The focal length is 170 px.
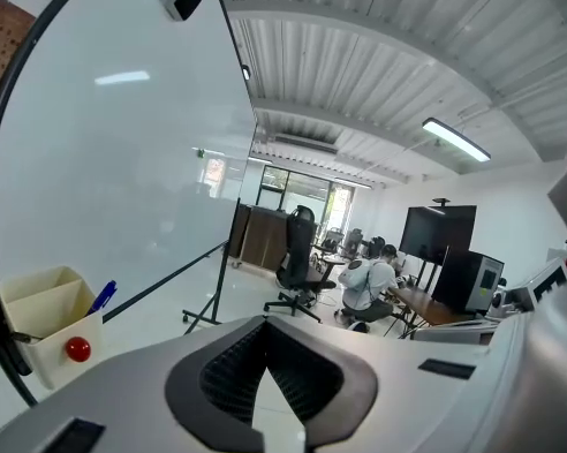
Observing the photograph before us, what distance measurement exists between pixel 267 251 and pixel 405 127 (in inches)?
123.13

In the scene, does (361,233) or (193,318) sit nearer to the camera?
(193,318)

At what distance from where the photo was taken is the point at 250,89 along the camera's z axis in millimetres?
2405

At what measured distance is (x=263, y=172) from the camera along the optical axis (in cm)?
473.7

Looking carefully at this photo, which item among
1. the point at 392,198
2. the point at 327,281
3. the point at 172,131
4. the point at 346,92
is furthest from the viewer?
the point at 392,198

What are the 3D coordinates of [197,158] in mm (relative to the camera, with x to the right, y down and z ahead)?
(-293, -238, 538)

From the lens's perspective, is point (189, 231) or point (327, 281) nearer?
point (189, 231)

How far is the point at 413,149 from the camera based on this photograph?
2.728 m

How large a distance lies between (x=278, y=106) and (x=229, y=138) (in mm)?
2455

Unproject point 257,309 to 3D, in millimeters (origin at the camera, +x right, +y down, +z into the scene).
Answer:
(-291, 970, 1901)

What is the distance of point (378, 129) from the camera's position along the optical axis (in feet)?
8.782

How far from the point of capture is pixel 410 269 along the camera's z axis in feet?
10.357

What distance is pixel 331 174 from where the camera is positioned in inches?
181.22

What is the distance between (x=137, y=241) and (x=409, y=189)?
5.557 metres

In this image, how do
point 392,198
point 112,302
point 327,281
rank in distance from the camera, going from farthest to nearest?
1. point 392,198
2. point 327,281
3. point 112,302

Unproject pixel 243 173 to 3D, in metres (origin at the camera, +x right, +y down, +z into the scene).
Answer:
(-0.284, -0.386, 1.212)

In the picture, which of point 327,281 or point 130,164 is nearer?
point 130,164

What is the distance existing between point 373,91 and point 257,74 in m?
1.645

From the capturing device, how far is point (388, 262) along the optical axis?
218.7 centimetres

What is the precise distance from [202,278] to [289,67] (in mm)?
3102

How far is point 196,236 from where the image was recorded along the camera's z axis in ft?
2.254

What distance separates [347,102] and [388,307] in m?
3.049

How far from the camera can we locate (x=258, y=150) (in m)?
4.494
